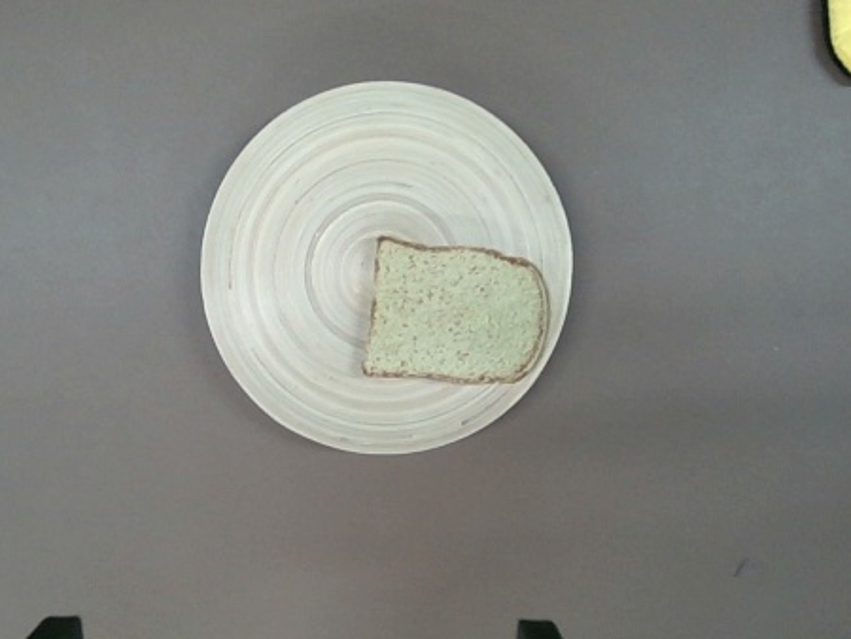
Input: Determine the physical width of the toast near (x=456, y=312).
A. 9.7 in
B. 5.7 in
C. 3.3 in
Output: B
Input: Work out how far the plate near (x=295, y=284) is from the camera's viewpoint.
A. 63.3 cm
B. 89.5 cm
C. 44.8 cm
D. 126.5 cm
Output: A
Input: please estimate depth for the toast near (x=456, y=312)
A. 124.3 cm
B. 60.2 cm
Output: B
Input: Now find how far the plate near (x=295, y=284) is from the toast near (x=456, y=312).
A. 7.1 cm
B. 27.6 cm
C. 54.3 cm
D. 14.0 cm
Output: D
